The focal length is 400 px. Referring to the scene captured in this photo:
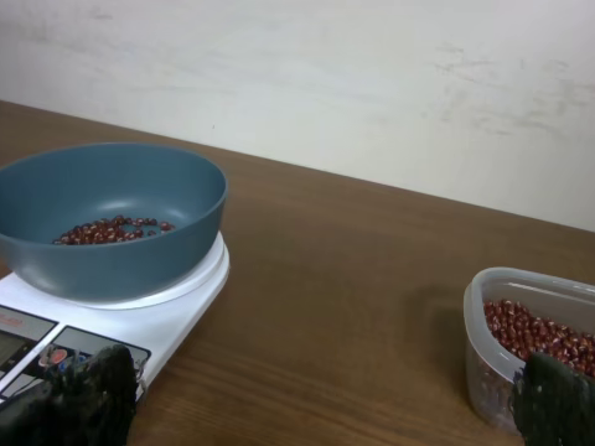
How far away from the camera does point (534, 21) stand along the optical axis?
0.47 metres

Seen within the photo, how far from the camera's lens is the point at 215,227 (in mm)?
310

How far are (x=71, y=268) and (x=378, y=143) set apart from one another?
45.5cm

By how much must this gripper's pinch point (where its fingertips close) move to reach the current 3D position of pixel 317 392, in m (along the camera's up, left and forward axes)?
(-0.087, -0.007, 0.193)

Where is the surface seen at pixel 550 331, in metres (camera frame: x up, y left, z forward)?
(-0.084, -0.196, 0.294)

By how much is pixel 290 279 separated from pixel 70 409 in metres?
0.33

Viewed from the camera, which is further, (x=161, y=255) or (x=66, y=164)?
(x=66, y=164)

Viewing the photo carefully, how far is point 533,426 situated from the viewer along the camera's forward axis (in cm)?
8.5

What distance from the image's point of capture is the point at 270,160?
0.66 meters

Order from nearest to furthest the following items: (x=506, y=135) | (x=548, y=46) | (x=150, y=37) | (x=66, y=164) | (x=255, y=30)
1. (x=66, y=164)
2. (x=548, y=46)
3. (x=506, y=135)
4. (x=255, y=30)
5. (x=150, y=37)

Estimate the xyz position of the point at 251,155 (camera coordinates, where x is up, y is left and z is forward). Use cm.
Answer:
(11.1, 7.4, 67.0)

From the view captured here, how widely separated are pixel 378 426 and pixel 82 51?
0.71 m

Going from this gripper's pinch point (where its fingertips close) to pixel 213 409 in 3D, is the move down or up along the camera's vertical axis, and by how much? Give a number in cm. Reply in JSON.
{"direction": "down", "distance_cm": 8.9}

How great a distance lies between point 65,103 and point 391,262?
2.115 feet

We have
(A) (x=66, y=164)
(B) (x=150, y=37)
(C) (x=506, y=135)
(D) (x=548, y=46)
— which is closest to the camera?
(A) (x=66, y=164)

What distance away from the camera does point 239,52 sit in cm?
60.0

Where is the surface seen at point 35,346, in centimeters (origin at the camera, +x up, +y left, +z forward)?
(-8.2, 17.3, 28.1)

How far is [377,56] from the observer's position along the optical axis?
54.2 centimetres

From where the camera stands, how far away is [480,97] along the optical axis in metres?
0.52

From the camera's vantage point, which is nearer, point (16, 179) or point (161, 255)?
point (161, 255)

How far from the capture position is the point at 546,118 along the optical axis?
0.51m

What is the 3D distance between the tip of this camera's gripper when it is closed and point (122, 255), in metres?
0.20

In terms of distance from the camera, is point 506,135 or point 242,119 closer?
point 506,135

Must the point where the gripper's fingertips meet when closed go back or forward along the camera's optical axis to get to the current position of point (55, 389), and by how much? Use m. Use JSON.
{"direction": "back", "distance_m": 0.019}

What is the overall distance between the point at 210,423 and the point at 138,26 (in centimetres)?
59.5

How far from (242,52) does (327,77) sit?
5.24 inches

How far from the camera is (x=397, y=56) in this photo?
21.02 inches
